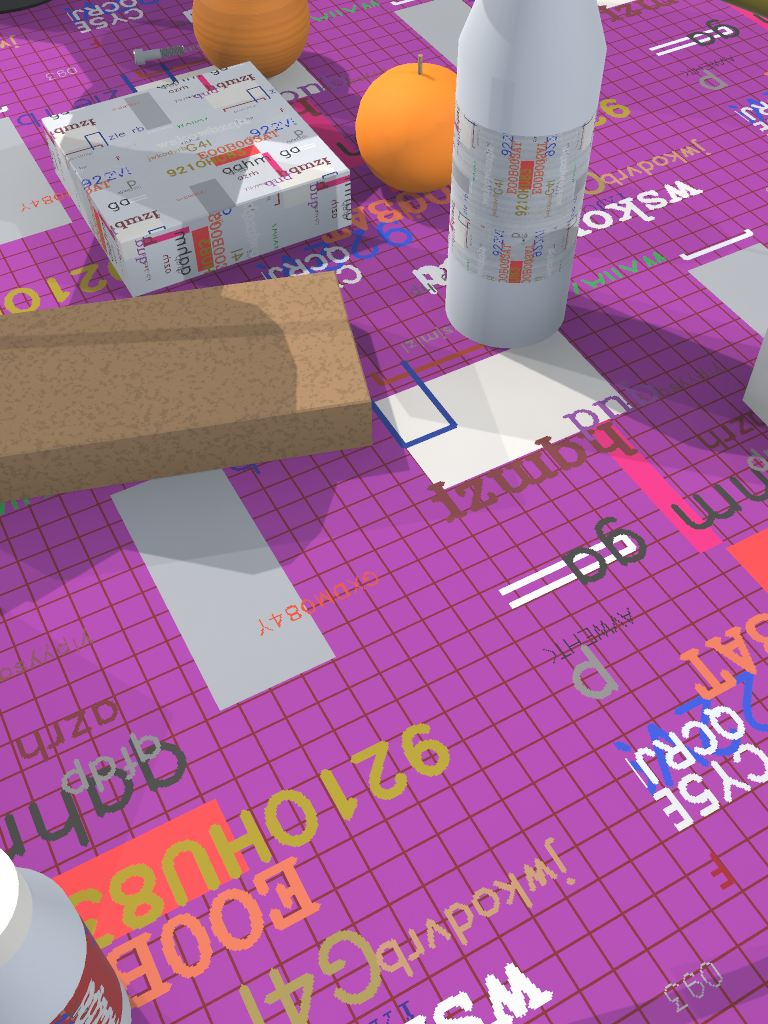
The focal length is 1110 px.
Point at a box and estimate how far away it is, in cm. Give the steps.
Location: (197, 176)
Opposite edges: (79, 210), (314, 132)
Apparent size = √((314 − 79)² + (210 − 132)²) = 248 px
Actual size ≈ 13.3 cm
Distance from the camera = focal length × actual size / apparent size = 1110 × 13.3 / 248 = 59.5 cm
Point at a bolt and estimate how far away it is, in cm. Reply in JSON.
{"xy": [156, 54], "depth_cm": 70.3}
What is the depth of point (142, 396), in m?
0.476
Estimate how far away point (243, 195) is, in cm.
55.8
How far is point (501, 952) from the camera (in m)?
0.357
